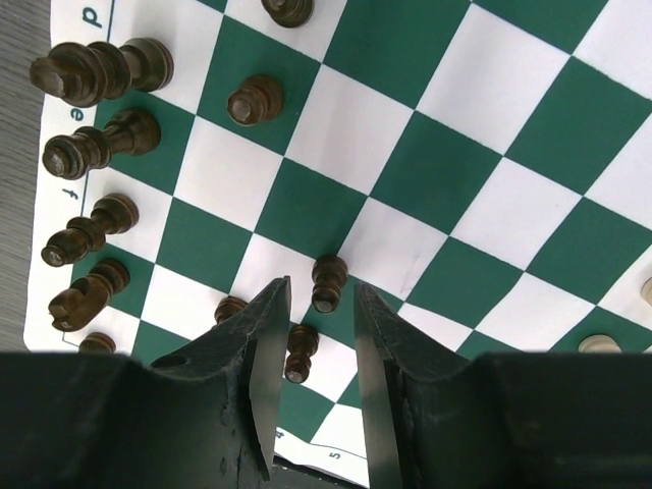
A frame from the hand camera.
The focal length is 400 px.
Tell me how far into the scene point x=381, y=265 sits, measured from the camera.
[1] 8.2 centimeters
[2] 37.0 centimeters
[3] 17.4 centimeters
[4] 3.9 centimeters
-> 3
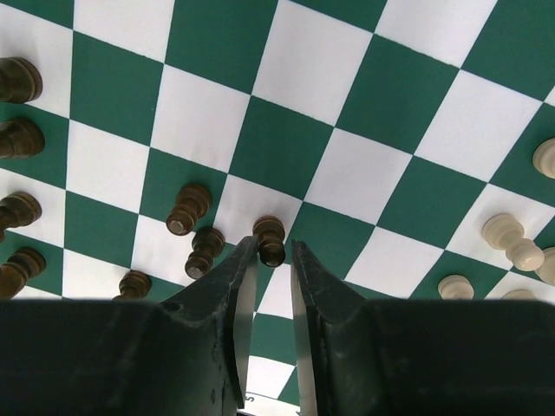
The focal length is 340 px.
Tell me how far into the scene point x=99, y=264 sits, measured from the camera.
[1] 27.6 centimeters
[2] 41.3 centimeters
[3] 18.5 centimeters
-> 3
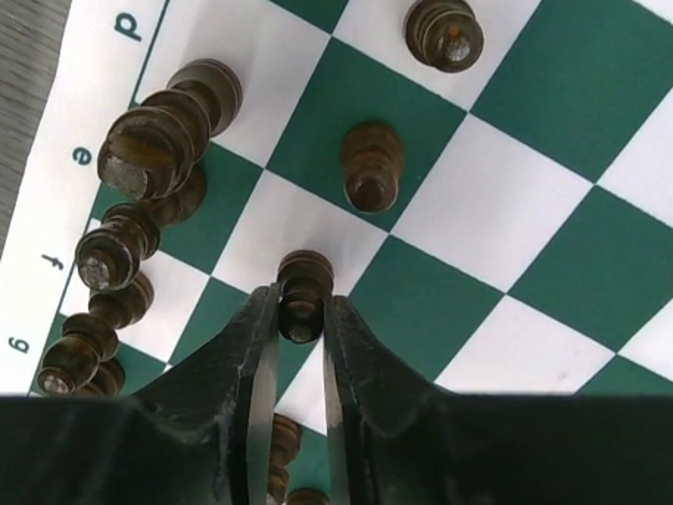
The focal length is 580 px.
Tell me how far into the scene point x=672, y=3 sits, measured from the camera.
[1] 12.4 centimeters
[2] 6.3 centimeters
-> 1
